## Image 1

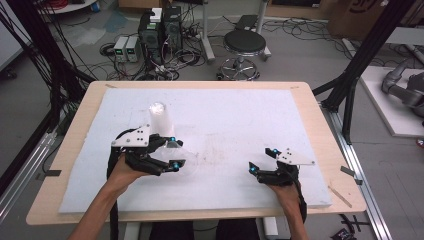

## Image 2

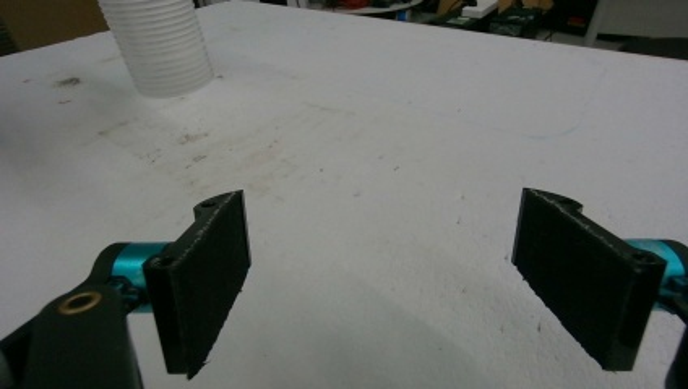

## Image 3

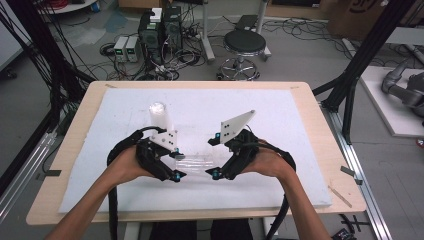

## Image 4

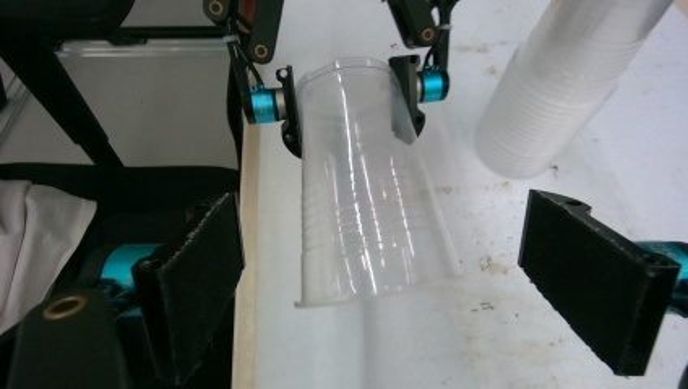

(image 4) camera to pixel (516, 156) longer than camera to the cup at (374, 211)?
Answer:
yes
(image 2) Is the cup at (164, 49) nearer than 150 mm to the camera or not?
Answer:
no
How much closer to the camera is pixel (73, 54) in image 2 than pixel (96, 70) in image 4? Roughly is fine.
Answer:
925 mm
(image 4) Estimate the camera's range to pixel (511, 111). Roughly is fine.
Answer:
about 258 mm
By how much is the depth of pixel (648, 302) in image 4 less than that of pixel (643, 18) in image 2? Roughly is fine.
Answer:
1301 mm
